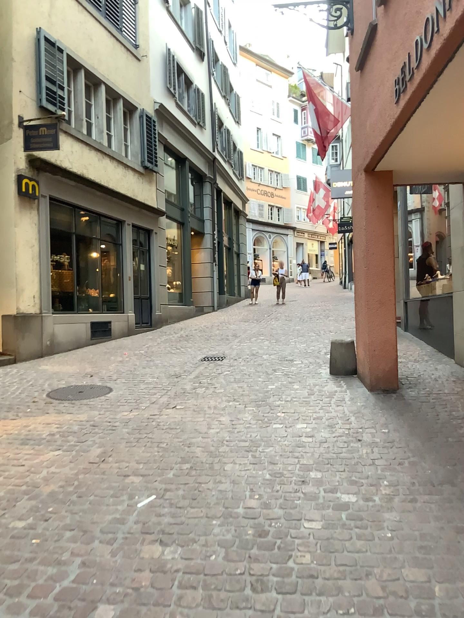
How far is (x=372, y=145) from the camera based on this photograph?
14.8ft

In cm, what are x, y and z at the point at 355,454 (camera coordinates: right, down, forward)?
(85, 103, 350)

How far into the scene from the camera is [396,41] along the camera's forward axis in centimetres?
359

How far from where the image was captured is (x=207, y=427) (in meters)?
4.31

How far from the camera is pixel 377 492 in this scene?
2900mm

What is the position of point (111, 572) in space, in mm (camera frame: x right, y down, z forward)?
(-527, 1189, 2266)

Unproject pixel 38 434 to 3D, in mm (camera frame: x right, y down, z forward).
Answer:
(-1637, 1127, 4383)

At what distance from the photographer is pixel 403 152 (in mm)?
4512

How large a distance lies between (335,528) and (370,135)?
133 inches

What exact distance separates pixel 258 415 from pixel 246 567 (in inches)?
92.4

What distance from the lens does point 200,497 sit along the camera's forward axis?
9.73 ft

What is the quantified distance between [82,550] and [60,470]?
1.15 m

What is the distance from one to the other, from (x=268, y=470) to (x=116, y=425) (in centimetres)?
176

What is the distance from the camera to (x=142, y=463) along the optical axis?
356 centimetres

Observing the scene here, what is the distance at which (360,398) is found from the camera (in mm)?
4891

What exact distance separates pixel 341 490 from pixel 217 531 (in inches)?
31.5

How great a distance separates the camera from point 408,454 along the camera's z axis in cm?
344
